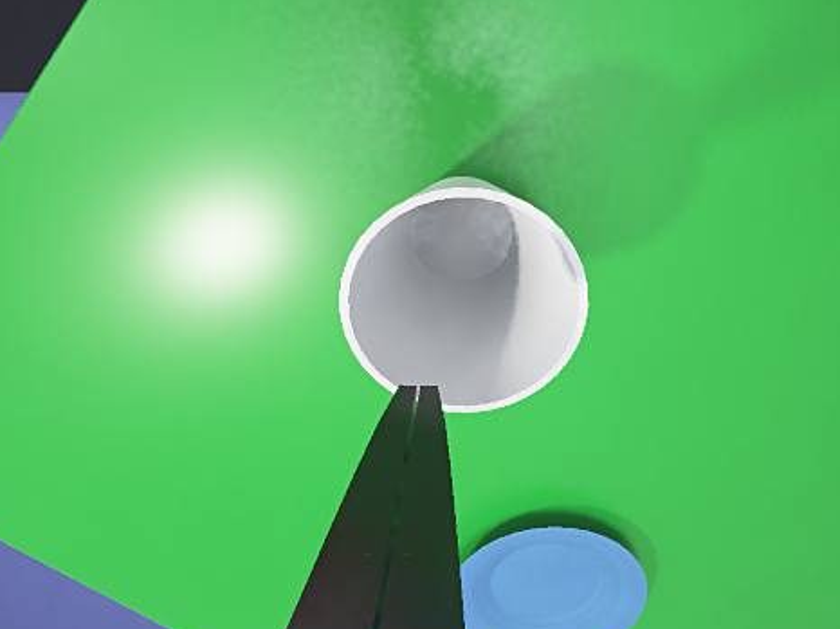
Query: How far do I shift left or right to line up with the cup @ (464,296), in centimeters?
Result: 1.1 centimeters to the right.
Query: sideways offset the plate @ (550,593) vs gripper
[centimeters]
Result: Should be 7.7 centimeters to the right.
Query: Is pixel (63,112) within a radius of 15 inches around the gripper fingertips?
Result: yes
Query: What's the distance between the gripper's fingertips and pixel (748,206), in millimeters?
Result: Estimated at 222 millimeters.
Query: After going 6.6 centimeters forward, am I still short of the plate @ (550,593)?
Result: yes
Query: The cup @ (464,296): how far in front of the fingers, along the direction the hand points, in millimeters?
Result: 128 millimeters along the approach axis.
